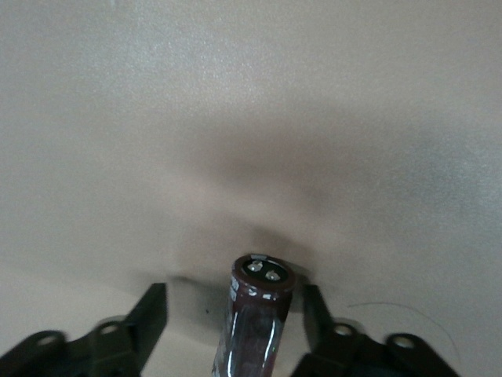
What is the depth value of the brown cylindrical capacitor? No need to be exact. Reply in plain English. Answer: From the lens, the brown cylindrical capacitor is about 13 centimetres away.
